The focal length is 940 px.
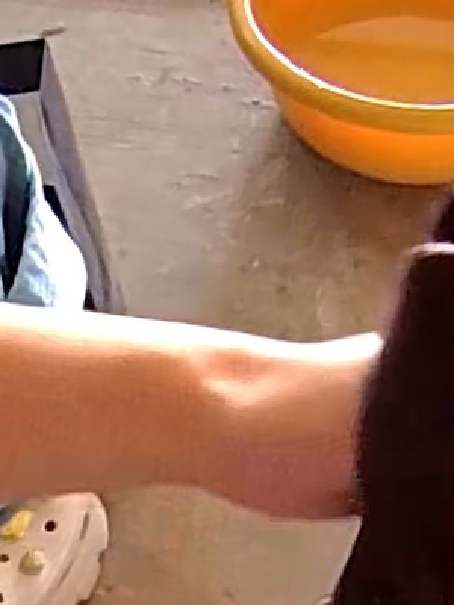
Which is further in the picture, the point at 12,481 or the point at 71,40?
the point at 71,40

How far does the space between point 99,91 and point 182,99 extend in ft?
0.325

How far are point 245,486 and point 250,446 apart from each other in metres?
0.018

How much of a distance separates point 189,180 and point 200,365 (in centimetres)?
73.9

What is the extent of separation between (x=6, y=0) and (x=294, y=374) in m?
1.031

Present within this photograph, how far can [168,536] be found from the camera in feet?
2.364

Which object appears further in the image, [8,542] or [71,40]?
[71,40]

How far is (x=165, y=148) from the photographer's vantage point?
0.991 m

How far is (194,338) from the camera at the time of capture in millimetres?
258

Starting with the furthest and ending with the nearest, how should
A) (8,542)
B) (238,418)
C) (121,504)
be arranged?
(121,504) → (8,542) → (238,418)

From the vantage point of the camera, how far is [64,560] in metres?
0.640

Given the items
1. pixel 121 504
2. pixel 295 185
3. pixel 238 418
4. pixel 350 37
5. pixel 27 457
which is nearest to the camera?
pixel 238 418

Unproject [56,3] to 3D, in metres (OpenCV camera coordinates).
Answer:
(-0.204, -0.360, 1.145)

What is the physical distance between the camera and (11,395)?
0.262 metres

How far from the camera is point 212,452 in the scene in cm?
24.8

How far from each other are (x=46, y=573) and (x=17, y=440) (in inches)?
15.73

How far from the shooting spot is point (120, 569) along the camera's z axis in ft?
2.326

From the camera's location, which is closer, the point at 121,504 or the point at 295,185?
the point at 121,504

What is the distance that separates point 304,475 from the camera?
0.781ft

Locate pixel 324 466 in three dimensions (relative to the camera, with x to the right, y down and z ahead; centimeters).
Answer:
(2.4, 4.1, 23.2)

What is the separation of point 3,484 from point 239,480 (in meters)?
0.070

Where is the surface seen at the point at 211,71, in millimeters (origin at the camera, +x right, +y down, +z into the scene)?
(-17, -255, 1038)

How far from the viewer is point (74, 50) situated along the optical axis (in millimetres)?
1092
